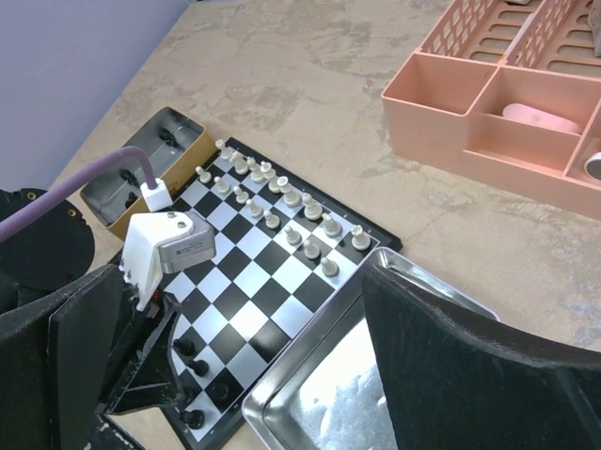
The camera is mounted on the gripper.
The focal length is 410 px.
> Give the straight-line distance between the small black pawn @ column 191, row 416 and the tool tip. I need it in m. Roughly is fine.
0.29 m
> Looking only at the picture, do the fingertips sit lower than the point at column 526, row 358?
no
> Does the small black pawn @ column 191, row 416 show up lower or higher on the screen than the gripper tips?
lower
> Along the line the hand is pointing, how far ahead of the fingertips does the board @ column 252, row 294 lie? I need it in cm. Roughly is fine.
13 cm
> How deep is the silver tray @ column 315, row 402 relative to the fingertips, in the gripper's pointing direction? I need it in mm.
26 mm
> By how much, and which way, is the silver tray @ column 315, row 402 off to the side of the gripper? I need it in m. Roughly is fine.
right by 0.06 m
